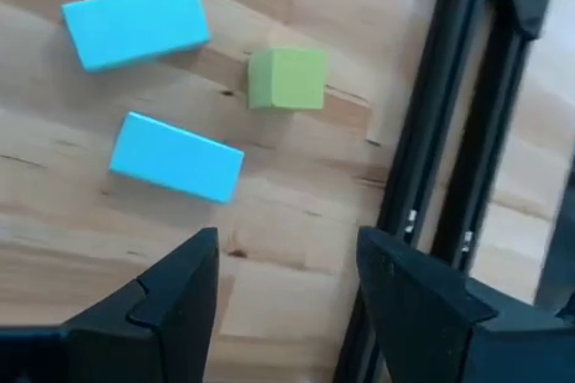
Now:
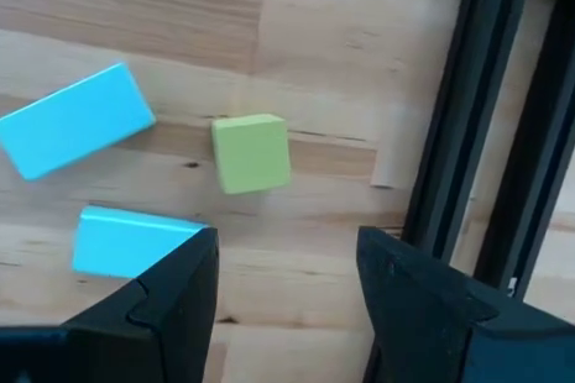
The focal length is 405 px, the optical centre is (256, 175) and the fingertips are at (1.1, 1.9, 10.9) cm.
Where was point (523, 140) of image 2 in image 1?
[473, 126]
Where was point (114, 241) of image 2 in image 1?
[158, 145]
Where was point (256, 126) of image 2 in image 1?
[305, 53]
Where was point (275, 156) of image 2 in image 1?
[315, 81]
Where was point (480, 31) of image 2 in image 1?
[452, 24]
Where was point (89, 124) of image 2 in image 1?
[156, 25]
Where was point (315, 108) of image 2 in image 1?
[331, 63]
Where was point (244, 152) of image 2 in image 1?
[291, 74]
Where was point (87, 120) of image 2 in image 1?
[155, 22]
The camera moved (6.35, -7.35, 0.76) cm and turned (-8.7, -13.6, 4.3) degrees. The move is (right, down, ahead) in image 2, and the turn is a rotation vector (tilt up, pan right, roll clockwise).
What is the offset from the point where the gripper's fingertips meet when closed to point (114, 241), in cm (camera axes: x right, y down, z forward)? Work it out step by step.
Match in image 1: (158, 145)
Lens distortion: small
With the camera's turn undone = (158, 145) rotated by (8.7, 13.6, -4.3) degrees = (251, 87)
Disparity in y = 87 - 241 = -154 px
Pixels from centre = 87 - 175 = -88 px
Depth = (focal length × move down - pixels from centre × move ahead) / disparity = (405 × (-7.35) - (-88) × 0.76) / (-154) = (-2976.75 - (-66.88)) / (-154) = -2909.87 / (-154) = 18.9 cm
Right of the camera = (x - centre x) × depth / focal length = (114 - 256) × 18.9 / 405 = -6.6 cm
Down from the camera = (y - centre y) × depth / focal length = (241 - 175) × 18.9 / 405 = 3.1 cm
Offset = (right, down, depth) - fingertips = (-6.6, 3.1, 18.9) - (1.1, 1.9, 10.9) = (-7.7, 1.2, 8.0) cm
Between the fingers? no
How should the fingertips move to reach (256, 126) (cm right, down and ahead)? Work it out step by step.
Match in image 1: (305, 53)
Lens distortion: small
With the camera's turn undone = (305, 53) rotated by (8.7, 13.6, -4.3) degrees = (401, -36)
Disparity in y = -36 - 126 = -162 px
Pixels from centre = -36 - 175 = -211 px
Depth = (focal length × move down - pixels from centre × move ahead) / disparity = (405 × (-7.35) - (-211) × 0.76) / (-162) = (-2976.75 - (-160.36)) / (-162) = -2816.39 / (-162) = 17.4 cm
Right of the camera = (x - centre x) × depth / focal length = (256 - 256) × 17.4 / 405 = 0.0 cm
Down from the camera = (y - centre y) × depth / focal length = (126 - 175) × 17.4 / 405 = -2.1 cm
Offset = (right, down, depth) - fingertips = (0.0, -2.1, 17.4) - (1.1, 1.9, 10.9) = (-1.1, -4.0, 6.5) cm
Between the fingers? no
